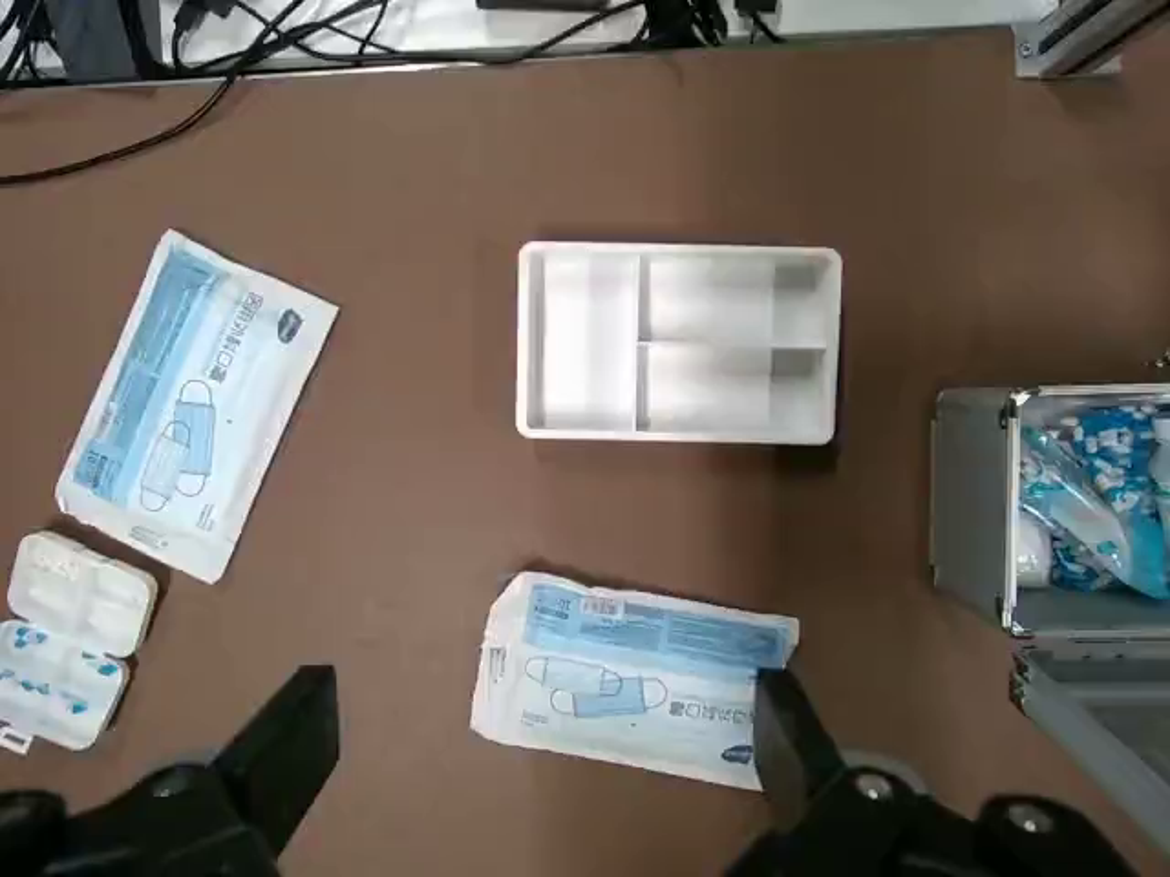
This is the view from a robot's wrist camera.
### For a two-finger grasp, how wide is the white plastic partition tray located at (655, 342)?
14.6 cm

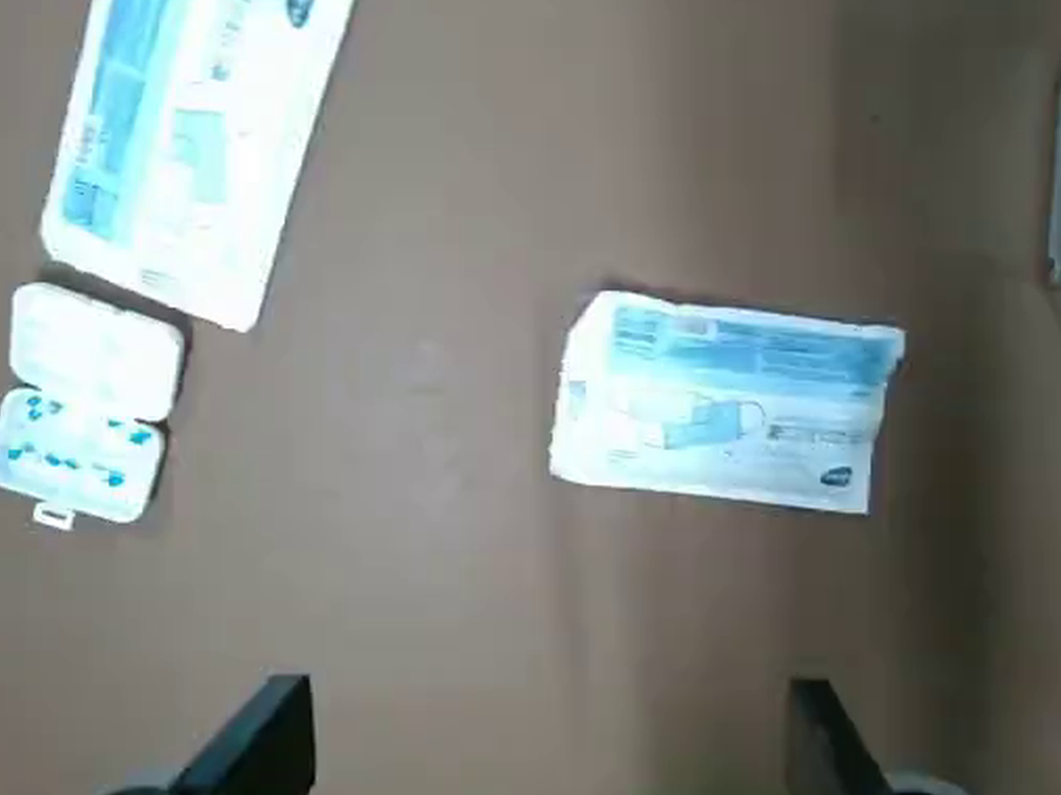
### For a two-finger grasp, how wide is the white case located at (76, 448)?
9.9 cm

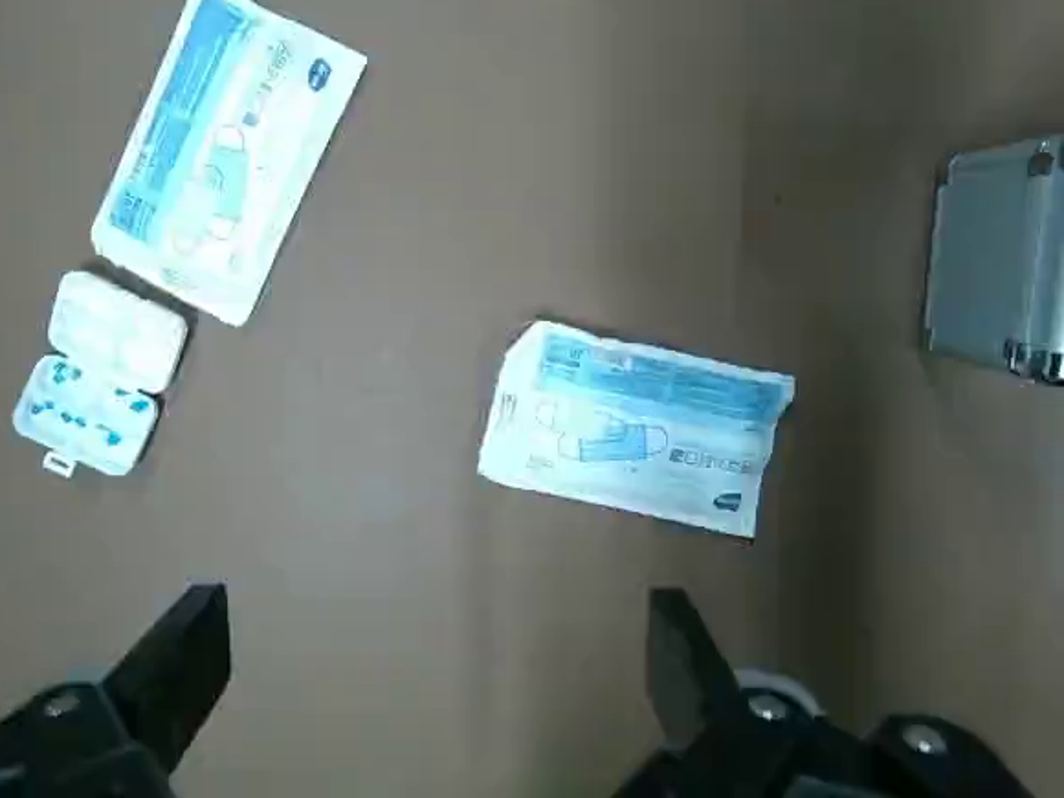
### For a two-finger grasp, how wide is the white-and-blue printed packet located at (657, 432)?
14.0 cm

